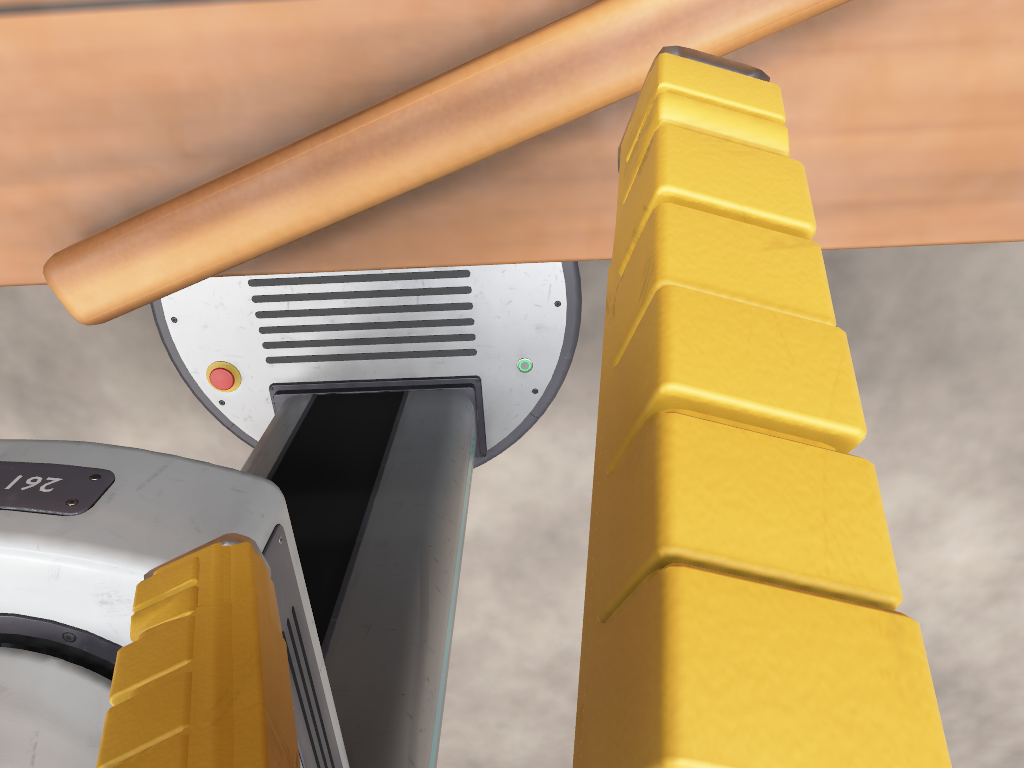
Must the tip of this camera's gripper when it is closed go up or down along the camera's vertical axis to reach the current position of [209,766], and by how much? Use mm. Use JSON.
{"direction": "down", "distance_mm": 29}

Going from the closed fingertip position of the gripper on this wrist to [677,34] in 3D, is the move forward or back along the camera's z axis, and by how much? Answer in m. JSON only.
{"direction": "forward", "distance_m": 0.086}

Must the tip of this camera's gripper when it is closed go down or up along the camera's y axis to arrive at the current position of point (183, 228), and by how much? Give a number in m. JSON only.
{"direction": "up", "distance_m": 0.075}

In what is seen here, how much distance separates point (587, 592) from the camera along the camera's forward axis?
0.067 m

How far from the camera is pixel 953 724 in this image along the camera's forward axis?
5.410 feet

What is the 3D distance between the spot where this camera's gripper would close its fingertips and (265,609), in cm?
5.5

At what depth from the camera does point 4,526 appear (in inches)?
11.33

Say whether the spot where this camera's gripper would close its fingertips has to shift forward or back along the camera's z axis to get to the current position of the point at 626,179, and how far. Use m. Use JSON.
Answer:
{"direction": "back", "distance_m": 0.050}

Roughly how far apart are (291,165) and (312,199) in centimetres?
1.3

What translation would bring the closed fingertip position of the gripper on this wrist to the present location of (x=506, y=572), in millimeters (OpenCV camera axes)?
(-18, 360, 1331)

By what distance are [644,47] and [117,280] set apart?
0.201m

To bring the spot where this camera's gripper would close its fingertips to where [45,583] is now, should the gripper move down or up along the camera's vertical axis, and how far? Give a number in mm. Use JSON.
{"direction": "down", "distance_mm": 58}

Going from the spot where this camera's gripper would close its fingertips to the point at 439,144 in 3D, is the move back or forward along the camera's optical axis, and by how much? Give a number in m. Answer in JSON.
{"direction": "forward", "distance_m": 0.102}

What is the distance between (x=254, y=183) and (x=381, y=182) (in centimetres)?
4.4

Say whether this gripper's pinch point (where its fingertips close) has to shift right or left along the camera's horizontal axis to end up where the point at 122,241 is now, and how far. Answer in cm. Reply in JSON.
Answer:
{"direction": "left", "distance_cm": 14.7}

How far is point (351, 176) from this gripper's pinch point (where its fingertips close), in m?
0.154

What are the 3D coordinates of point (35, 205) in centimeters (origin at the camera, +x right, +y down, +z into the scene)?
(-18.6, -7.0, 28.4)

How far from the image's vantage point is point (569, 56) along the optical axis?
0.229m

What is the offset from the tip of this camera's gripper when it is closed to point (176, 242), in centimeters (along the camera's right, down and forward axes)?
(-12.7, -7.1, 11.9)

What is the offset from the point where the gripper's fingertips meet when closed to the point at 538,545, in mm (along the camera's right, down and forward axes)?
(45, 298, 1298)
